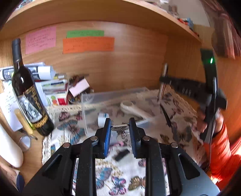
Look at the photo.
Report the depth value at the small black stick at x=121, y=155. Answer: Approximately 201 mm
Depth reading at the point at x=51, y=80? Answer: Approximately 230 mm
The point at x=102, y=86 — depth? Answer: Approximately 422 mm
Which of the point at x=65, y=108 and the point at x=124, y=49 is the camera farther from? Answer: The point at x=124, y=49
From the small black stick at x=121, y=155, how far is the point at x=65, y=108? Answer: Approximately 231 mm
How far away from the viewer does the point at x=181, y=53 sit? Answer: Approximately 356 mm
